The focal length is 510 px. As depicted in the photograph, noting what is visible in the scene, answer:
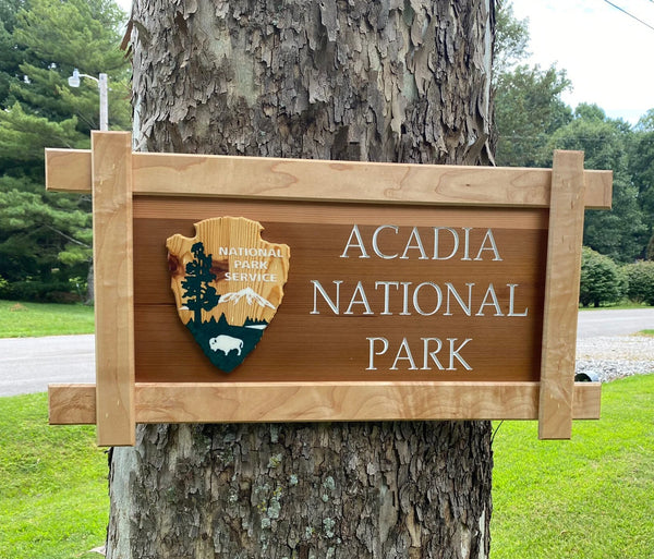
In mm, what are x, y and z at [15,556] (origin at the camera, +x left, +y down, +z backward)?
(1748, 1555, -2893)

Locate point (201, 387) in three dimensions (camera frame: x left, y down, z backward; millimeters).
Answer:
(274, 235, -1121)

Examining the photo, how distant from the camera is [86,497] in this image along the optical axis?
3684 mm

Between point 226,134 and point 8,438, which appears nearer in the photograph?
point 226,134

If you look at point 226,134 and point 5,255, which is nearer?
point 226,134

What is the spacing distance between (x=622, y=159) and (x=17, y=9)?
33.4 m

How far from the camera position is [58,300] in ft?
59.1

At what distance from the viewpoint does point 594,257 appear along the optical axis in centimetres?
2070

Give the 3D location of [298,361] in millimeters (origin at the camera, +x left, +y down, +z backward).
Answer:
(65, 184, -1158)

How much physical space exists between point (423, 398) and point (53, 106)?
20.3 meters

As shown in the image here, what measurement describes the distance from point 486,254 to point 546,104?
2617 centimetres

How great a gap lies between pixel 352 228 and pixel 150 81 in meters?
0.60

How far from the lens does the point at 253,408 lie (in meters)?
1.12

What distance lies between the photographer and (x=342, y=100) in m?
1.17

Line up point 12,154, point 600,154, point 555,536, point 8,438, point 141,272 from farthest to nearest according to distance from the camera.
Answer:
point 600,154 → point 12,154 → point 8,438 → point 555,536 → point 141,272

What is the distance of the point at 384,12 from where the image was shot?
118cm

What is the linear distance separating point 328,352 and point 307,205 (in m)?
0.33

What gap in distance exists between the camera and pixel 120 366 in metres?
1.11

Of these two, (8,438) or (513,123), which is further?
(513,123)

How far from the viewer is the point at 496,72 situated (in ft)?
74.3

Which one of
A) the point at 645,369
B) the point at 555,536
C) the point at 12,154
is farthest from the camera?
the point at 12,154

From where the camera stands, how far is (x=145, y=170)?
1099 mm

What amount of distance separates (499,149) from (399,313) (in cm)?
2286
